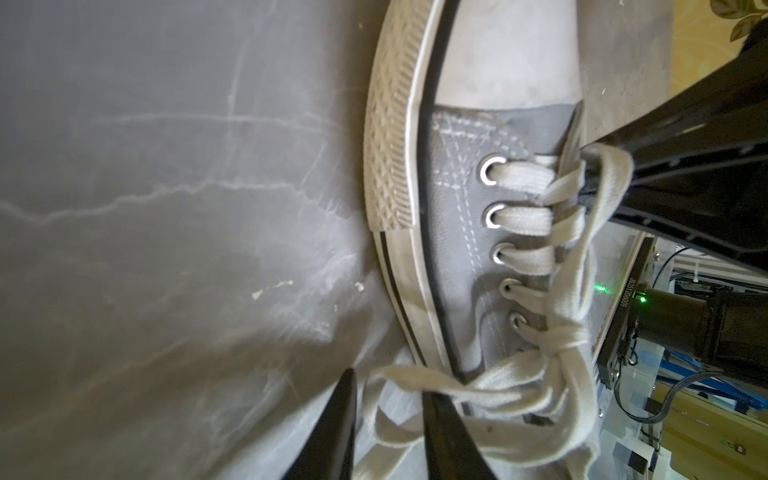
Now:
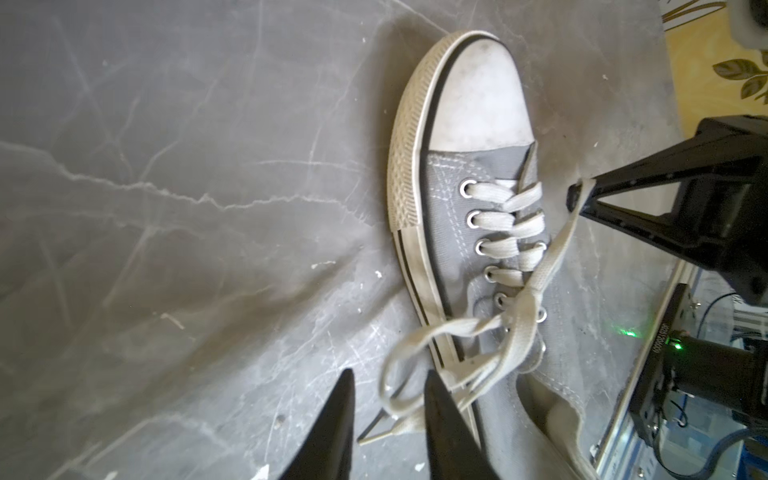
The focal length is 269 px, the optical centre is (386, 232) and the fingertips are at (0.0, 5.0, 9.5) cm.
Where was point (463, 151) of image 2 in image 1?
[492, 109]
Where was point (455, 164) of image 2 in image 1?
[477, 130]
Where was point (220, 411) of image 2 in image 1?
out of view
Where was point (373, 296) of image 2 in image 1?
[352, 318]
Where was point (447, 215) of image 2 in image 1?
[456, 210]
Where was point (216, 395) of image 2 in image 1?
out of view
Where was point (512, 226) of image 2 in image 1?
[550, 228]
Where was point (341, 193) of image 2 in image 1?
[293, 170]
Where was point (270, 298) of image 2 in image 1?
[182, 360]
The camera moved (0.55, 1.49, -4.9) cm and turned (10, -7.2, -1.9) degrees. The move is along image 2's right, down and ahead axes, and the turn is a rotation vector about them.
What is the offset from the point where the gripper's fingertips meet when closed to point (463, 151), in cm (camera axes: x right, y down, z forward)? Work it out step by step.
In image 1: (492, 109)
Lens distortion: small
Corrected for the turn = (492, 109) rotated by (-10, 7.2, 1.9) degrees = (529, 161)
Parallax in x = 529 - 463 = 66 px
Pixels from centre = 529 - 386 = 143 px
Depth = (focal length * move right - pixels from centre * move ahead) / parallax = (269 * 0.55 - 143 * (-4.9)) / 66 = (147.95 - (-700.7)) / 66 = 848.65 / 66 = 12.9 cm
Right of the camera ≈ 3.7 cm
Down from the camera ≈ -3.6 cm
From the fingertips = (right, down, depth) - fingertips = (3.7, -3.6, 12.9) - (0.0, 5.0, 9.5) = (3.7, -8.6, 3.4) cm
Between the fingers? no
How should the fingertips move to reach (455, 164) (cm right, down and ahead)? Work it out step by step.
In image 1: (477, 130)
Lens distortion: small
Corrected for the turn = (477, 130) rotated by (-10, 7.2, 1.9) degrees = (514, 181)
Parallax in x = 514 - 455 = 59 px
Pixels from centre = 514 - 386 = 128 px
Depth = (focal length * move right - pixels from centre * move ahead) / parallax = (269 * 0.55 - 128 * (-4.9)) / 59 = (147.95 - (-627.2)) / 59 = 775.15 / 59 = 13.1 cm
Right of the camera ≈ 3.4 cm
Down from the camera ≈ -3.1 cm
From the fingertips = (right, down, depth) - fingertips = (3.4, -3.1, 13.1) - (0.0, 5.0, 9.5) = (3.4, -8.1, 3.6) cm
Between the fingers? no
